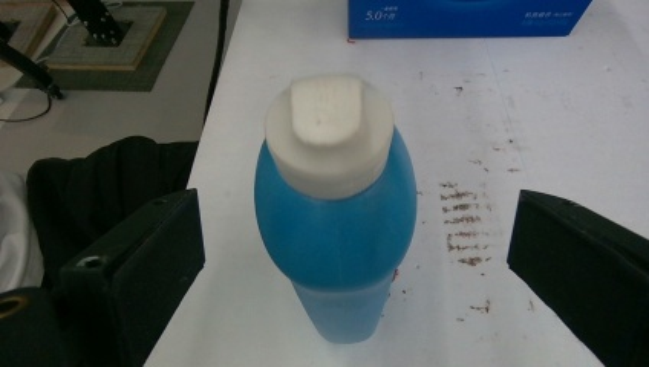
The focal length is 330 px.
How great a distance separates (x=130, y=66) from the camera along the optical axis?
4.549 ft

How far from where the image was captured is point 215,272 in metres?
0.26

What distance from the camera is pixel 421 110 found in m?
0.33

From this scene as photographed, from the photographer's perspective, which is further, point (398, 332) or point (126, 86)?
point (126, 86)

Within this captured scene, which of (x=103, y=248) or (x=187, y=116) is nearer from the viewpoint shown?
(x=103, y=248)

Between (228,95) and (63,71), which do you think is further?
(63,71)

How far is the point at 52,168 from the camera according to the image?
407 millimetres

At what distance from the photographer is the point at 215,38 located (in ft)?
4.82

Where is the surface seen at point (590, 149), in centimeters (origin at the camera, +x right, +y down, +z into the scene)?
(23.5, -3.0, 29.2)

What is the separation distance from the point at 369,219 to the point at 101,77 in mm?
1669

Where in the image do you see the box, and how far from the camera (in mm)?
(466, 17), 353 mm

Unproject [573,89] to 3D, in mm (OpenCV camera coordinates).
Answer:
(248, -93, 328)

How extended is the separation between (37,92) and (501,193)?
5.796ft

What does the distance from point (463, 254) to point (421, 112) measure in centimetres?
14.3

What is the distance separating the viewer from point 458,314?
23.1cm

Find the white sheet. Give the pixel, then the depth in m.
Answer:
[553, 129], 0.305 m

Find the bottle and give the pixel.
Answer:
(337, 222)

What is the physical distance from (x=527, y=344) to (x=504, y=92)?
9.14 inches

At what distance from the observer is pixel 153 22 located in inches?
59.50

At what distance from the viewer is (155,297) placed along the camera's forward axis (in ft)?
0.23
